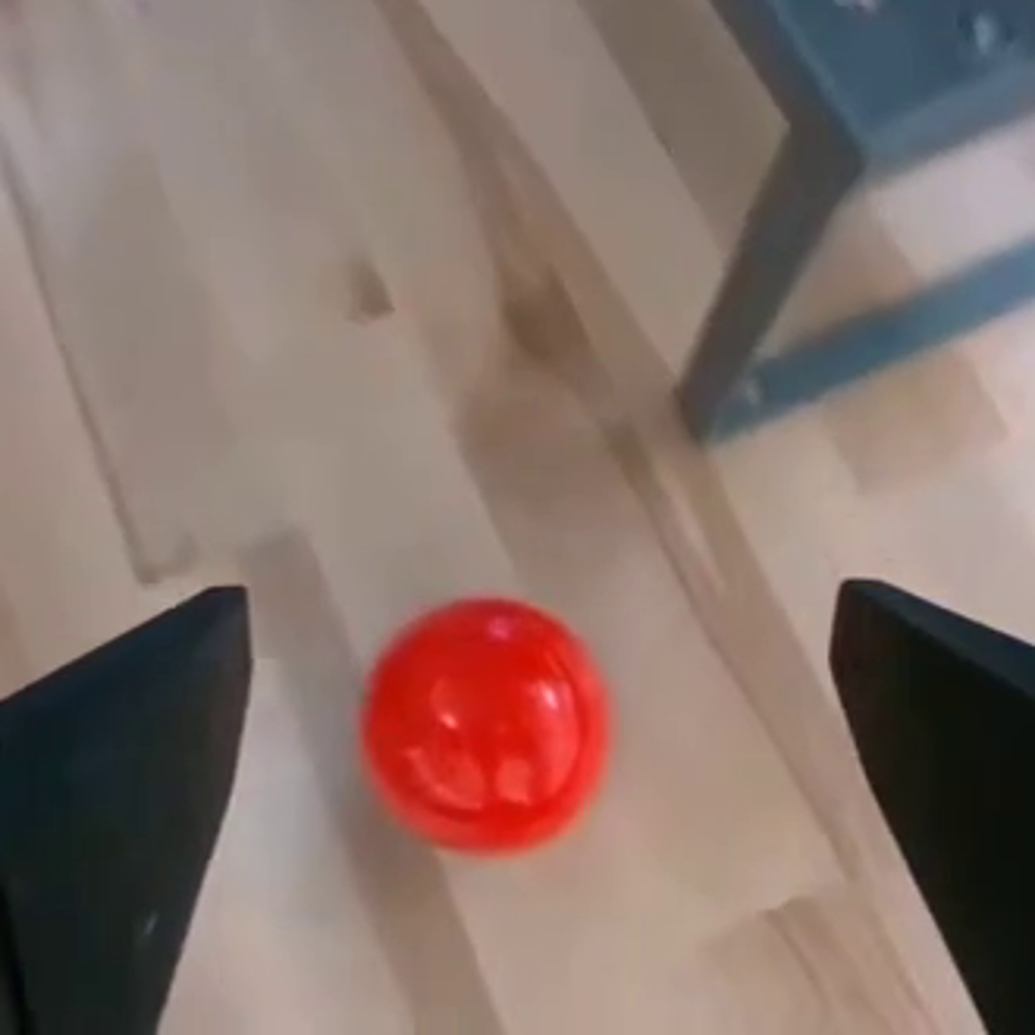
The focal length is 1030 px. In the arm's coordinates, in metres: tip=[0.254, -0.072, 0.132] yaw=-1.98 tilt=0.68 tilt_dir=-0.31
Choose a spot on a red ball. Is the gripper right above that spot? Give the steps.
Red ball: pixel (487, 710)
Going straight down, the gripper lands at: (562, 716)
Gap right in the image: about -0.015 m
Gap up in the image: about 0.001 m
Image right, in the arm's axes = (cos(yaw), sin(yaw)) = (cos(-1.98), sin(-1.98)) = (-0.398, -0.917)
Image up, in the arm's axes = (-sin(yaw), cos(yaw)) = (0.917, -0.398)
Move = gap right * image right + gap up * image up = -0.015 * (-0.398, -0.917) + 0.001 * (0.917, -0.398) = (0.007, 0.013) m
Goal = tip + move = (0.254, -0.072) + (0.007, 0.013) = (0.261, -0.059) m
Distance to move = sqrt(0.007^2 + 0.013^2) = 0.015 m
Lined up (within 0.02 m)? 0.015 < 0.02, so yes
